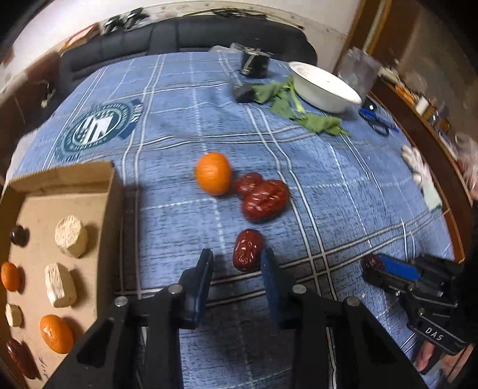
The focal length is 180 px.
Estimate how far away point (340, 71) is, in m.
0.307
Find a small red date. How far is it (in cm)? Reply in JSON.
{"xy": [268, 200], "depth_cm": 13.6}
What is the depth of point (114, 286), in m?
0.105
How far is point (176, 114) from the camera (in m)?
0.206
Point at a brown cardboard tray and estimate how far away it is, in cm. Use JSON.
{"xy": [85, 191], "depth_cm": 13.3}
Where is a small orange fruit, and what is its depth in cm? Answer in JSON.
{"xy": [213, 169], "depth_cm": 13.4}
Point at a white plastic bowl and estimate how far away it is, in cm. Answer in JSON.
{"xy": [322, 89], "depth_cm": 21.7}
